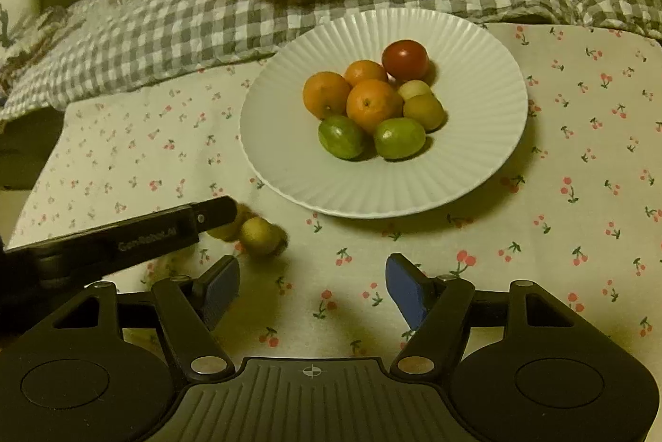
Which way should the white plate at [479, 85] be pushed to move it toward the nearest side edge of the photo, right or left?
Right.
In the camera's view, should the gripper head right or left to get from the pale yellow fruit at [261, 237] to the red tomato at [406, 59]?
Right.
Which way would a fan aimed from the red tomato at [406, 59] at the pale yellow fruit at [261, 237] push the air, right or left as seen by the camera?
Left.
